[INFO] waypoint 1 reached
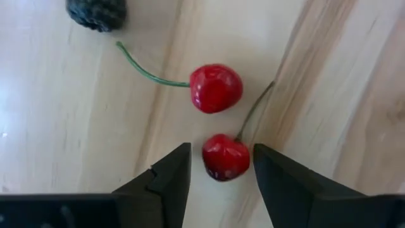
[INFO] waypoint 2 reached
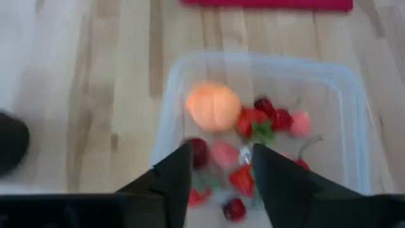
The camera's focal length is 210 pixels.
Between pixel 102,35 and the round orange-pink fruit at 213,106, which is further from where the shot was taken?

pixel 102,35

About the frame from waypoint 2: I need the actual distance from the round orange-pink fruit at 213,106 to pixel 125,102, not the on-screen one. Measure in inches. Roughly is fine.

about 5 inches

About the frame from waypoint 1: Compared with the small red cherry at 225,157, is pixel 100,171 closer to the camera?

no

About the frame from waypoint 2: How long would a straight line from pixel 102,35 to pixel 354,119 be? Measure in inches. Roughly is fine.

about 14 inches

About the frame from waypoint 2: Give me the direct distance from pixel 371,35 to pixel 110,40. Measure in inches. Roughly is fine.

about 15 inches

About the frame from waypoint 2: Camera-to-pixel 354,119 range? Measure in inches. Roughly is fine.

about 10 inches

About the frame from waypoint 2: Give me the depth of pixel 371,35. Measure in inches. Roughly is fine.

about 11 inches

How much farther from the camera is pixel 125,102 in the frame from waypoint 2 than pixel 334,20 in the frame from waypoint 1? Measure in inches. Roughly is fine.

7 inches

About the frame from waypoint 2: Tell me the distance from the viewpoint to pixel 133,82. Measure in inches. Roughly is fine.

about 11 inches

